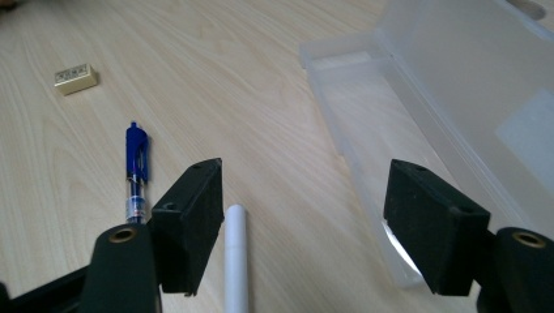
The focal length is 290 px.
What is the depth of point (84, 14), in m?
0.356
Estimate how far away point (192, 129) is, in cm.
23.2
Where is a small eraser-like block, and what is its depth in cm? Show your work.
Location: (76, 78)
Edges: (71, 67), (79, 90)
Span in the image = sqrt((79 - 71)^2 + (90 - 67)^2) = 24 px
Physical span ≈ 2.3 cm
Depth = focal length * physical span / span in the image = 290 * 2.3 / 24 = 27.8 cm
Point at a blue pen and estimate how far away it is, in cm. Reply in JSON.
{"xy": [137, 137], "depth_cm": 21.8}
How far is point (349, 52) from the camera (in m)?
0.281
